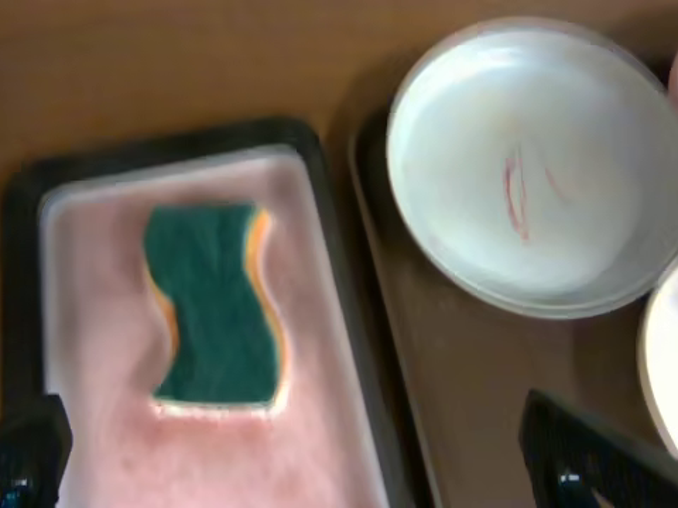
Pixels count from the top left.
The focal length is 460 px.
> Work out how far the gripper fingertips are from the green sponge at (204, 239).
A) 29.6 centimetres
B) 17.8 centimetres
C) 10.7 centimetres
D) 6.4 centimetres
B)
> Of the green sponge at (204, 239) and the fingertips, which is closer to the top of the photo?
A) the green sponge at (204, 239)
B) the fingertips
A)
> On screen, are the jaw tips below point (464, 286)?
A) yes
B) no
A)
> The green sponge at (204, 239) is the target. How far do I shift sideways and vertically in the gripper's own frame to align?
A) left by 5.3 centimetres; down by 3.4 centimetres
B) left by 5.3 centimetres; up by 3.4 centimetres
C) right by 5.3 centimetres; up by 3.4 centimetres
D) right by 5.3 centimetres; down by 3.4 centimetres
A)
